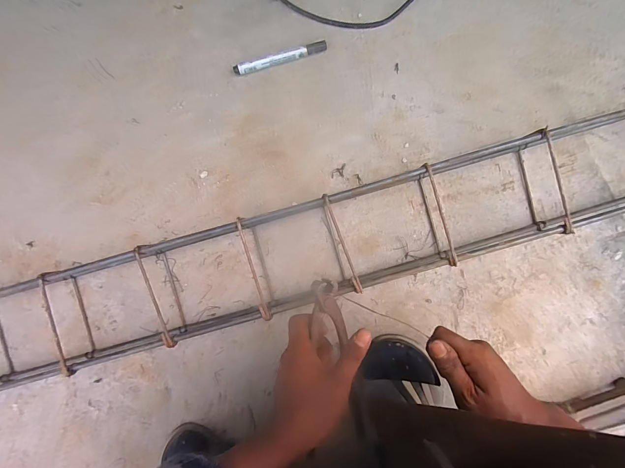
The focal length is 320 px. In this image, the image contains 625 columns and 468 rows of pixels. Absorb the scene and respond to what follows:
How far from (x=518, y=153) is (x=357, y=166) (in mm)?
247

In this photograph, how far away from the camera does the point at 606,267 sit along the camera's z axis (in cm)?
49.4

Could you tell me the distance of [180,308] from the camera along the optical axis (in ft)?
1.631

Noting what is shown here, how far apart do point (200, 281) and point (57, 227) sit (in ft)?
0.797

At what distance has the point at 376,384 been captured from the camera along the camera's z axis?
0.450 meters

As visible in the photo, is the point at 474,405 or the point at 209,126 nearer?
the point at 474,405

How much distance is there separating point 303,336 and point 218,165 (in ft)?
0.957

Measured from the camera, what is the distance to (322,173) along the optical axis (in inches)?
19.35

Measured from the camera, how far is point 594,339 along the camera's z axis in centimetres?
50.0

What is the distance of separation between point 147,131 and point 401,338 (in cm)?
50.5

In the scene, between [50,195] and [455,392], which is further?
[50,195]

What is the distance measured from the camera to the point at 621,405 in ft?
1.503

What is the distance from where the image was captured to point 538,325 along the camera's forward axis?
0.499 meters

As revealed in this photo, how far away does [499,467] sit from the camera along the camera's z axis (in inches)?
8.76

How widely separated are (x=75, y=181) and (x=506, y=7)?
0.719m

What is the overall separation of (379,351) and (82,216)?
502mm

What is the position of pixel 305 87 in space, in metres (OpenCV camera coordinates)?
(-0.011, -0.224, 0.484)

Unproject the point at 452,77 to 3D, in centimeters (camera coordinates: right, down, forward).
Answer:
(21.6, -24.1, 48.7)

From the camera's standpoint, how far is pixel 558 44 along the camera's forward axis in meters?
0.483

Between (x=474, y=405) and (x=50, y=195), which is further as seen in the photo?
(x=50, y=195)

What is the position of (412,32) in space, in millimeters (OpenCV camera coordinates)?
(151, -306, 479)
